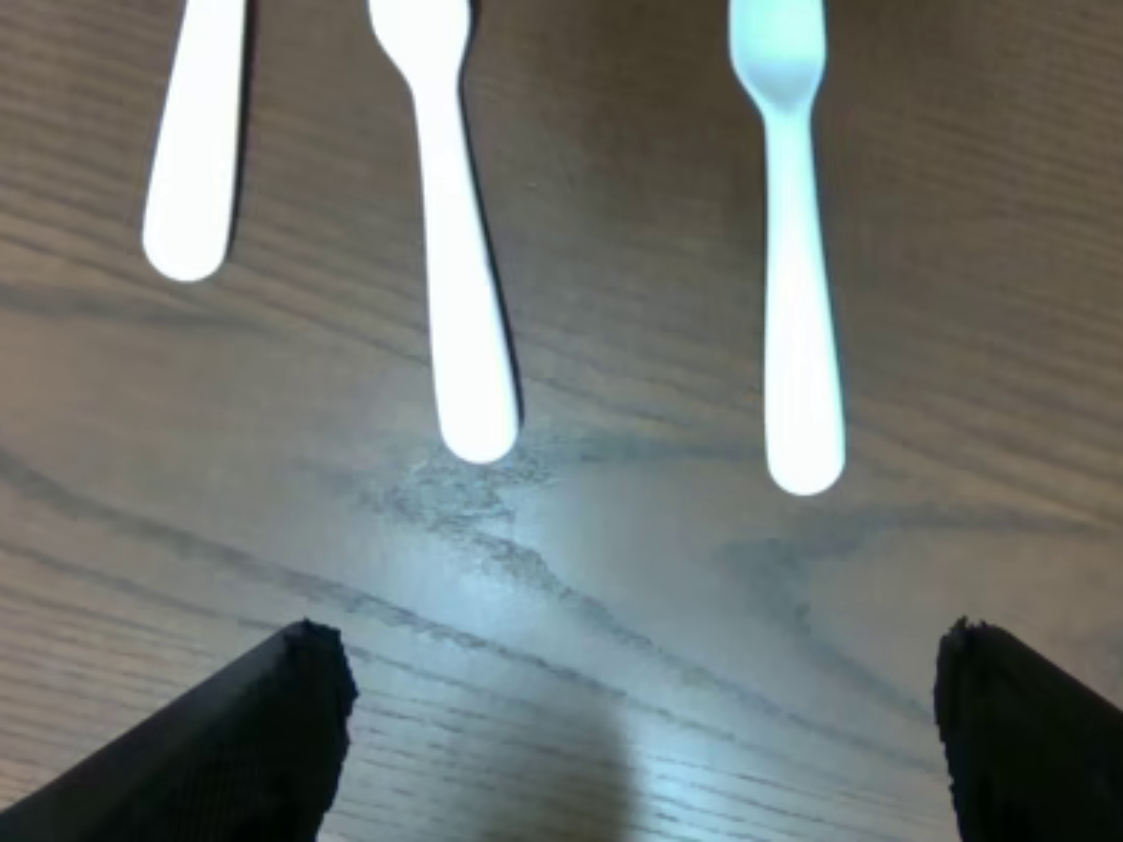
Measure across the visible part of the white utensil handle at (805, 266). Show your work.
Physical span ≈ 10.4 cm
Edge pixels: (805, 118), (805, 494)
Span in pixels = 494 - 118 = 376 px
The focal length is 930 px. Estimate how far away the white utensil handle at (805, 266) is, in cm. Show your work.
Depth = focal length * physical span / span in pixels = 930 * 10.4 / 376 = 25.7 cm
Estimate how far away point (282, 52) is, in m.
0.248
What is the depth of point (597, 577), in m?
0.270
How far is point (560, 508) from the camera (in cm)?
26.7
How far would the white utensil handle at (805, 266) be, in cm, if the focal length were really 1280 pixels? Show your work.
Depth = focal length * physical span / span in pixels = 1280 * 10.4 / 376 = 35.4 cm
